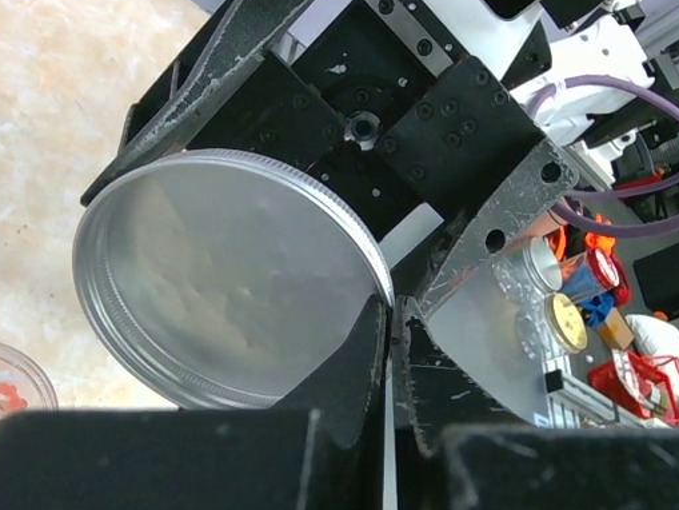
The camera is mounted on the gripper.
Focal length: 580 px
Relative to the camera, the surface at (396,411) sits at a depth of 8.1 centimeters.
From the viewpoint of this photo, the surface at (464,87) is 20.3 centimeters away.
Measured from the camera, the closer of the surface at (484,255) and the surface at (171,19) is the surface at (484,255).
